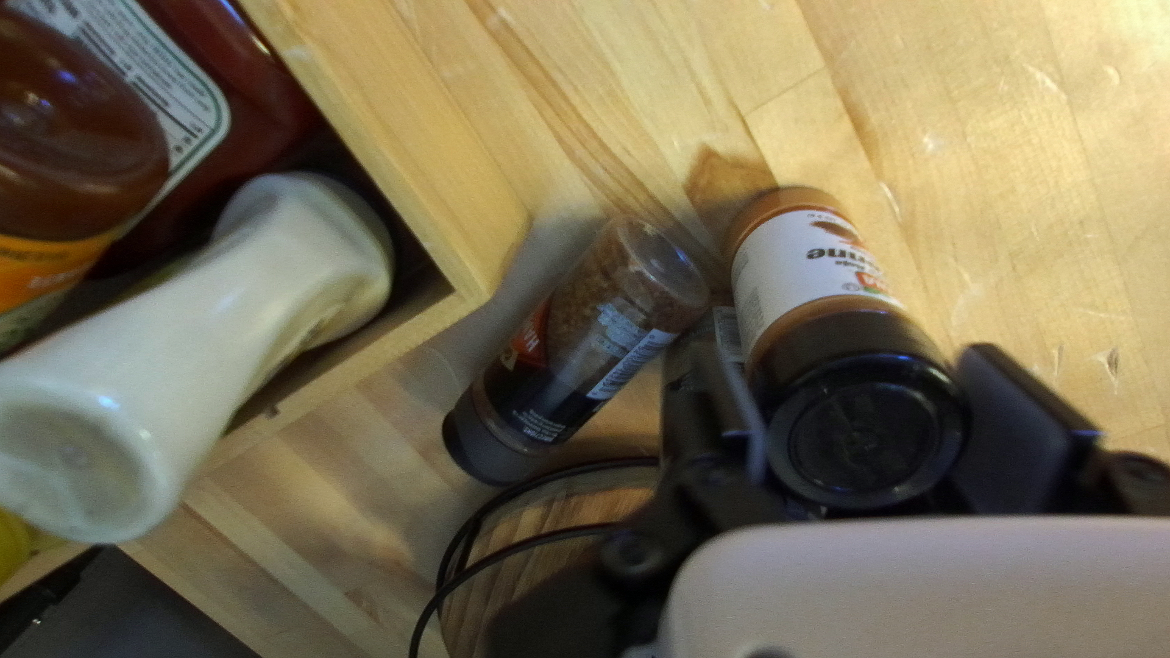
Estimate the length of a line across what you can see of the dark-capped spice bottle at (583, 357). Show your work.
Physical size ≈ 4.0 cm
Opposite edges: (532, 315), (620, 389)
Apparent size = √((620 − 532)² + (389 − 315)²) = 115 px
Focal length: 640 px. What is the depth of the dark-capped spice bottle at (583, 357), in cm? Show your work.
Depth = focal length × physical size ÷ apparent size = 640 × 4.0 ÷ 115 = 22.3 cm
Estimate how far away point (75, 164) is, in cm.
13.6
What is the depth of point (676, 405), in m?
0.141
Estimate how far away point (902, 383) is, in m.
0.130
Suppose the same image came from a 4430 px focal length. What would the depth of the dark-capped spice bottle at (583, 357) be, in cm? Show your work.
Depth = focal length × physical size ÷ apparent size = 4430 × 4.0 ÷ 115 = 154.1 cm
